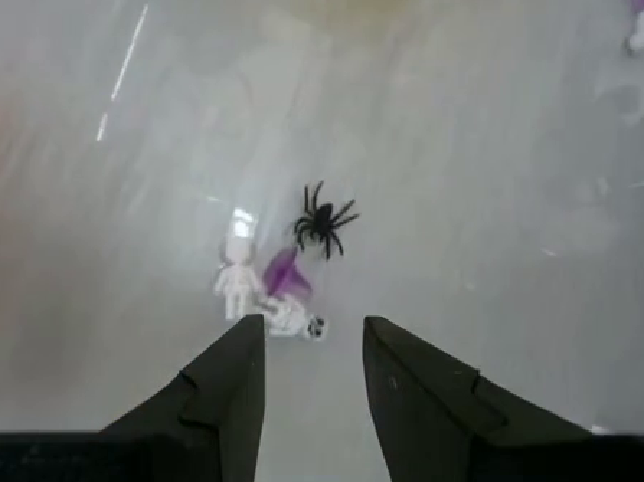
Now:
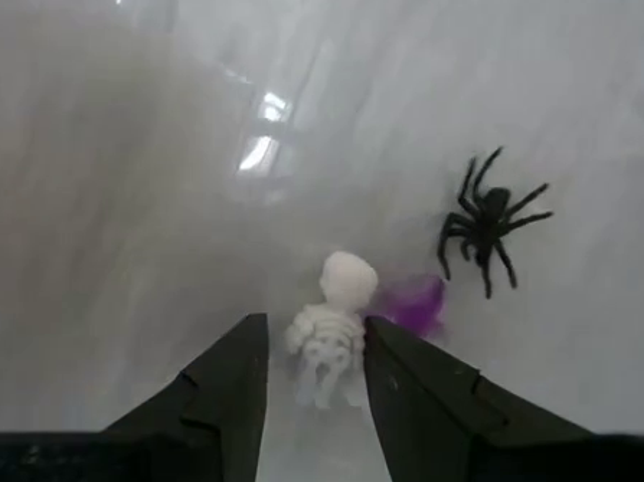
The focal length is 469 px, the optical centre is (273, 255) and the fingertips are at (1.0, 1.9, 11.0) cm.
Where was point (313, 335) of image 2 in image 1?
[226, 281]
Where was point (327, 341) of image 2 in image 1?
[234, 282]
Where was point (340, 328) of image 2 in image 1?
[241, 274]
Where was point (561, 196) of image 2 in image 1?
[364, 204]
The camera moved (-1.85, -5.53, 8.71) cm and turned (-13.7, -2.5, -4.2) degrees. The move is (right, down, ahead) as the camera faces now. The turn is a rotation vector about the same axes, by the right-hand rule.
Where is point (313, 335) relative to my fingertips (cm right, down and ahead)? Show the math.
In image 1: (226, 281)
Lens distortion: small
Without the rotation = (226, 281) rotated by (13.7, 2.5, 4.2) degrees = (248, 165)
Parallax in y = 165 − 335 = -170 px
Pixels from centre = 165 − 255 = -90 px
Depth = (focal length × move down − pixels from centre × move ahead) / parallax = (469 × (-5.53) − (-90) × 8.71) / (-170) = (-2593.57 − (-783.9)) / (-170) = -1809.67 / (-170) = 10.6 cm
Right of the camera = (x − centre x) × depth / focal length = (313 − 273) × 10.6 / 469 = 0.9 cm
Down from the camera = (y − centre y) × depth / focal length = (335 − 255) × 10.6 / 469 = 1.8 cm
From the fingertips = (right, down, depth) − fingertips = (0.9, 1.8, 10.6) − (1.0, 1.9, 11.0) = (-0.1, -0.1, -0.4) cm
Between the fingers? yes
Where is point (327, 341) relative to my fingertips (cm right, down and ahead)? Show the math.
In image 1: (234, 282)
Lens distortion: small
Without the rotation = (234, 282) rotated by (13.7, 2.5, 4.2) degrees = (256, 167)
Parallax in y = 167 − 341 = -174 px
Pixels from centre = 167 − 255 = -88 px
Depth = (focal length × move down − pixels from centre × move ahead) / parallax = (469 × (-5.53) − (-88) × 8.71) / (-174) = (-2593.57 − (-766.48)) / (-174) = -1827.09 / (-174) = 10.5 cm
Right of the camera = (x − centre x) × depth / focal length = (327 − 273) × 10.5 / 469 = 1.2 cm
Down from the camera = (y − centre y) × depth / focal length = (341 − 255) × 10.5 / 469 = 1.9 cm
From the fingertips = (right, down, depth) − fingertips = (1.2, 1.9, 10.5) − (1.0, 1.9, 11.0) = (0.2, 0.0, -0.5) cm
Between the fingers? yes
